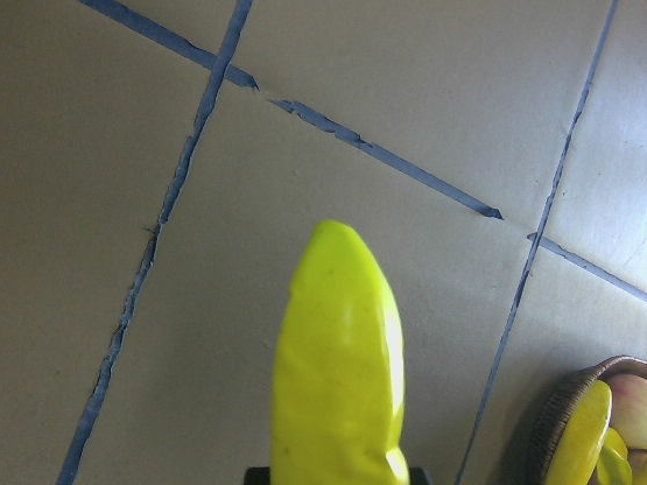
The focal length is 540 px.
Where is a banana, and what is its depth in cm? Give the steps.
Pixel: (337, 402)
Edge pixels: (276, 353), (401, 353)
Apparent size = 401 − 276 = 125 px
True size ≈ 3.1 cm
Depth = focal length × true size ÷ apparent size = 540 × 3.1 ÷ 125 = 13.4 cm
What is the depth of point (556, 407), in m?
0.591
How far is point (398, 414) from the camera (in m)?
0.131
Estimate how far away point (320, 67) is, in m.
0.383
